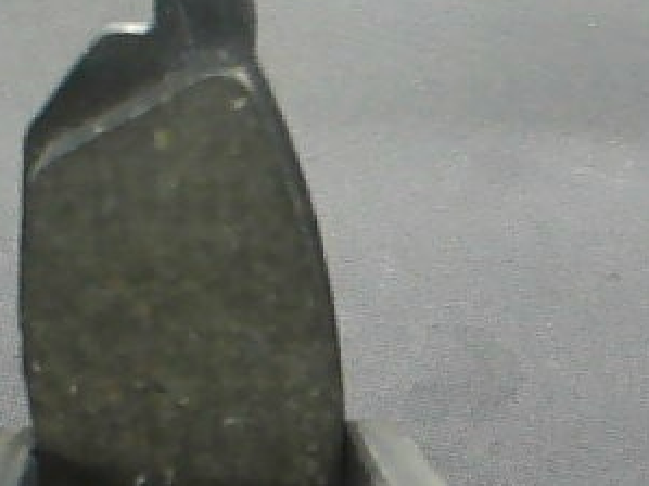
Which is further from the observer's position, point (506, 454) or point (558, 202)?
point (558, 202)

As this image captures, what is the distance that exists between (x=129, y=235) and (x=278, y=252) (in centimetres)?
1.6

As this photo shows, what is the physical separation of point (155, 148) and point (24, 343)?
0.03 m

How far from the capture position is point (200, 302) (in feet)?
0.37

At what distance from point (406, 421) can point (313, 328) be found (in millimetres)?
347

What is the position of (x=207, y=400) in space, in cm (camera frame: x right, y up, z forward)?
(-1.3, -1.7, 11.5)

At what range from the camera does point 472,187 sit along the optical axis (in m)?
0.59

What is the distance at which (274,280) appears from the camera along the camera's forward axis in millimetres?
114

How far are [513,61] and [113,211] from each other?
628 millimetres

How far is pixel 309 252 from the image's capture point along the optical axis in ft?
0.38

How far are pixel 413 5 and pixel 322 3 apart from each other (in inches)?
2.58

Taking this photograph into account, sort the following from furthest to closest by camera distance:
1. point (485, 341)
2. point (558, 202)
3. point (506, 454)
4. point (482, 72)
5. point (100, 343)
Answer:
point (482, 72)
point (558, 202)
point (485, 341)
point (506, 454)
point (100, 343)

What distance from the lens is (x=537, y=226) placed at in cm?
56.6

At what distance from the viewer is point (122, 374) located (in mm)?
113

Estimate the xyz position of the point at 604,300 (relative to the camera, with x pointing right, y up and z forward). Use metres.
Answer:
(0.128, -0.027, 0.519)

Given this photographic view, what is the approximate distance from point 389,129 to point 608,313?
0.621ft

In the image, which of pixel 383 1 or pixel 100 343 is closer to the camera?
pixel 100 343

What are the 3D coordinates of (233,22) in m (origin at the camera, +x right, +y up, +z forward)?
(-0.010, 0.024, 0.114)

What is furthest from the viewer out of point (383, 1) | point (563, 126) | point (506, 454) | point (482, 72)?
point (383, 1)

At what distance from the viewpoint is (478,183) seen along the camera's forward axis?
1.959 ft

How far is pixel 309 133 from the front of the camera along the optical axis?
25.23 inches

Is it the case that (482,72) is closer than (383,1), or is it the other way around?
(482,72)

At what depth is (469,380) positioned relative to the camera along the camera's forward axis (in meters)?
0.47
